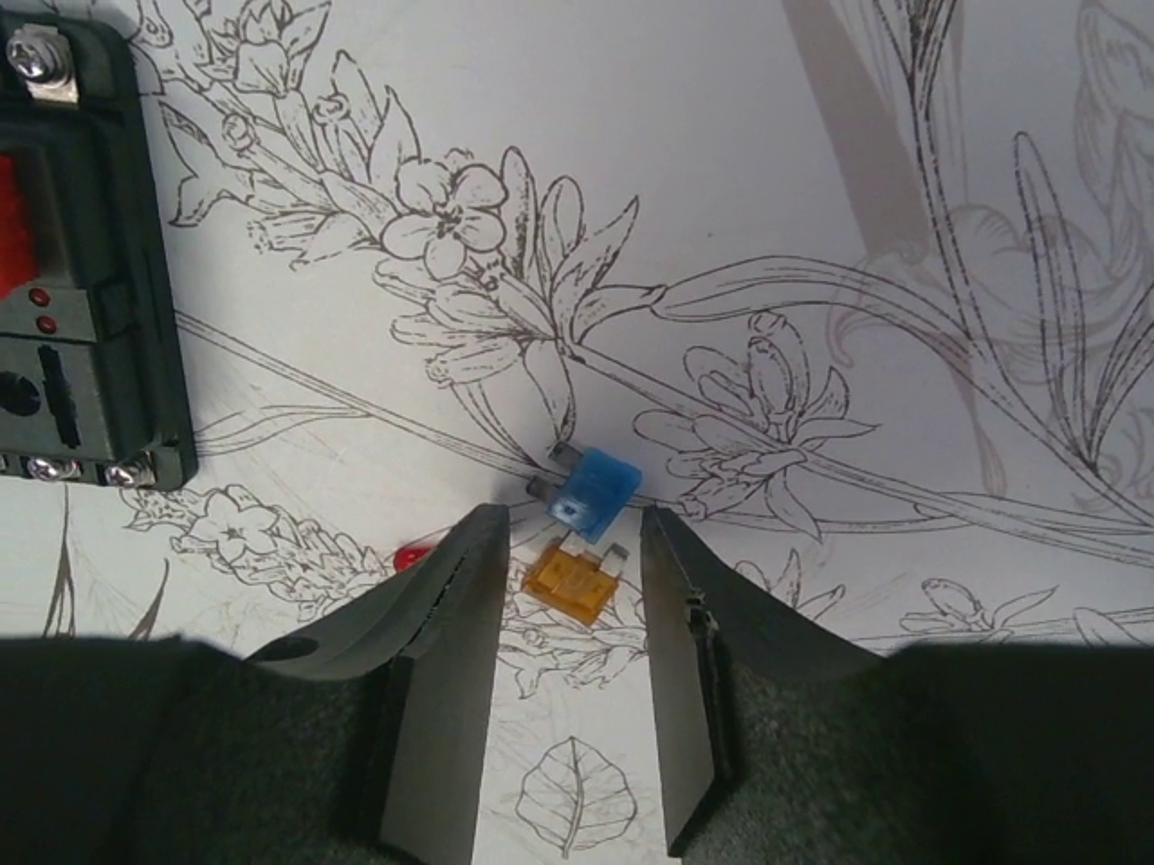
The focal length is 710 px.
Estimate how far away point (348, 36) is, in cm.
11.2
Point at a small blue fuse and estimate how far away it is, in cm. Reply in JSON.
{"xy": [599, 487], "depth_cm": 14.4}
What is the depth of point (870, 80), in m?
0.11
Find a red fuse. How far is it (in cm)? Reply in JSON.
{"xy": [18, 247], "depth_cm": 10.5}
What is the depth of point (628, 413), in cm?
14.1
